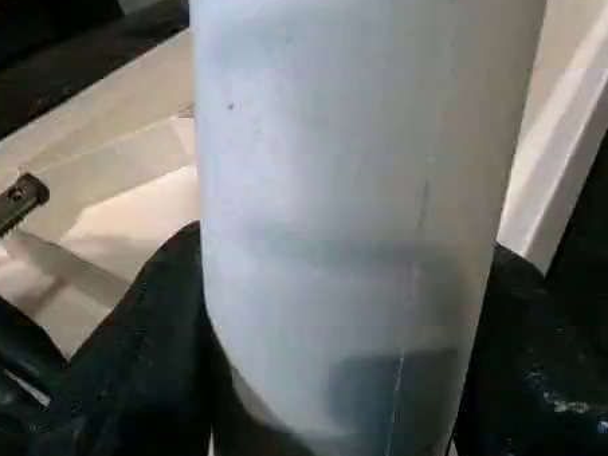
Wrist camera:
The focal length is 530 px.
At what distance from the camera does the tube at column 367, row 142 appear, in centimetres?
About 5.4 centimetres from the camera.
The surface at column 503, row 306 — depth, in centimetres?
Approximately 7.7 centimetres.
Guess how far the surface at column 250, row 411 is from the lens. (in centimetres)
Its depth is about 7.4 centimetres.
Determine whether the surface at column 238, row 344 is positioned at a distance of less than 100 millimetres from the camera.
Yes.
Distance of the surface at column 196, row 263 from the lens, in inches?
Maybe 3.3 inches.
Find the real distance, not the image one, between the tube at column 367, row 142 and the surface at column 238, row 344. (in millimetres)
Just about 32 millimetres.
